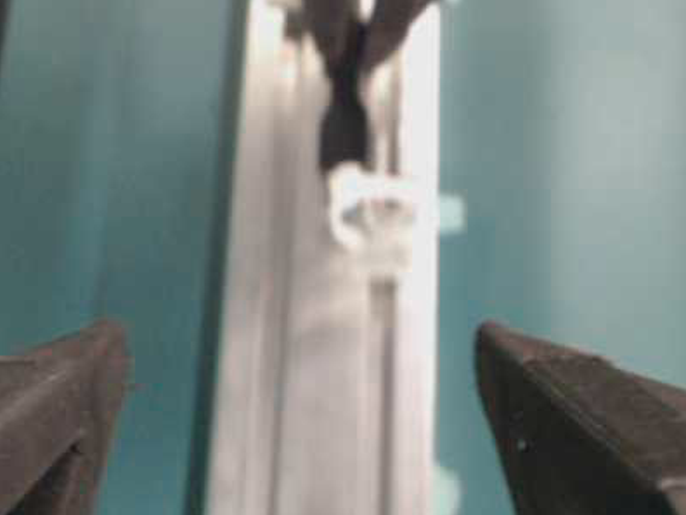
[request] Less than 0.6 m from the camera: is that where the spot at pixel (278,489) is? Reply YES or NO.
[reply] YES
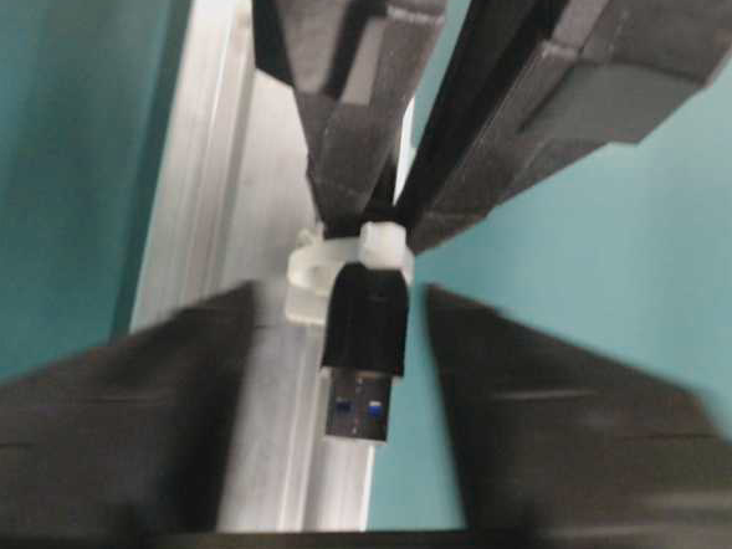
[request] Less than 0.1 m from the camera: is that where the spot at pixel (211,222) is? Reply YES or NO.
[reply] NO
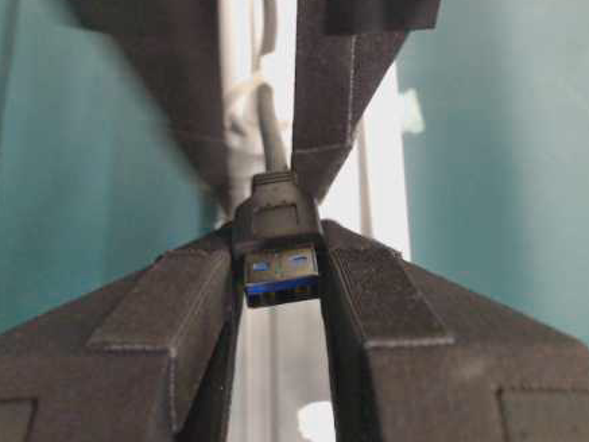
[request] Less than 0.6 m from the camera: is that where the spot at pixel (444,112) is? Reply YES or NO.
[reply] YES
